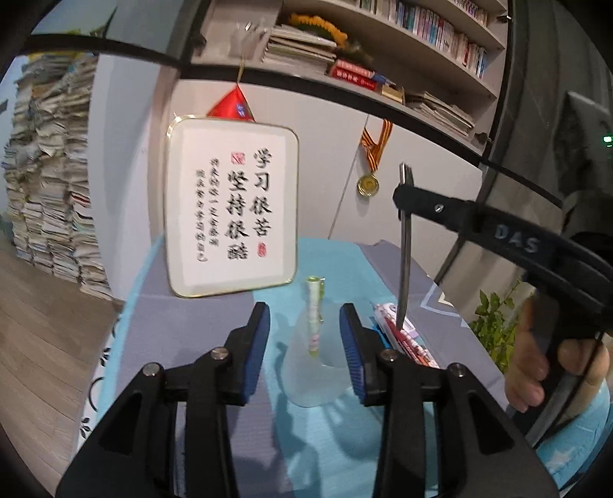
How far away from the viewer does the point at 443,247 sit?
0.825 meters

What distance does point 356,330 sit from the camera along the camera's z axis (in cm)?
9.7

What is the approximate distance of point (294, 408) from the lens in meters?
0.202

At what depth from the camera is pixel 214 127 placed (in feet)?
0.857

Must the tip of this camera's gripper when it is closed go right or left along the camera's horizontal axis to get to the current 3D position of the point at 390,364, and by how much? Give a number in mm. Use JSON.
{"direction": "right", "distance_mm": 29}

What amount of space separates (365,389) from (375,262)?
449 millimetres

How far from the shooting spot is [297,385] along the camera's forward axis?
18.8cm

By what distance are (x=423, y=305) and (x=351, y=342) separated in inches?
14.72

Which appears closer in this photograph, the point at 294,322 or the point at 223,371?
the point at 223,371

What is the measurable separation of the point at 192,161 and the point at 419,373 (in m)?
0.306

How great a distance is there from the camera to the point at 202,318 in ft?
0.862

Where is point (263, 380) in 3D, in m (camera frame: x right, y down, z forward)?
(-0.048, 0.139, 0.220)

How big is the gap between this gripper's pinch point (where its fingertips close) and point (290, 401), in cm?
14.5

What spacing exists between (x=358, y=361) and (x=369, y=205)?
0.650 m

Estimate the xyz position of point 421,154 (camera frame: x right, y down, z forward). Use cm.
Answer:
(34.4, -29.0, 60.9)

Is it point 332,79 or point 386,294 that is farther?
point 332,79

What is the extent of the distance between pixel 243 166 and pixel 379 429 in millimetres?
364

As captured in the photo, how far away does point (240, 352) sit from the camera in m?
0.081

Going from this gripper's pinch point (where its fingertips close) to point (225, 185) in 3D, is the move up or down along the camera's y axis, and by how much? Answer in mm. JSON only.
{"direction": "up", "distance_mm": 119}

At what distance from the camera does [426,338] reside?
0.329 metres

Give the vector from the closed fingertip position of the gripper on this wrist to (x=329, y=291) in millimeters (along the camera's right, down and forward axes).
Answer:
(36, 32, 245)

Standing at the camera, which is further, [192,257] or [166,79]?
[166,79]

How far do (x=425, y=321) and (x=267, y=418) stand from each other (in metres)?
0.308

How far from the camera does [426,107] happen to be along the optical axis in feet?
2.089

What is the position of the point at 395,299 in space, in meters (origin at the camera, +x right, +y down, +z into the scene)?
(0.159, 0.089, 0.399)

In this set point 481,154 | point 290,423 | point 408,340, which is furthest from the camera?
point 481,154

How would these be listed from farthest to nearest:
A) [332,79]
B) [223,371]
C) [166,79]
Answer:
[332,79]
[166,79]
[223,371]
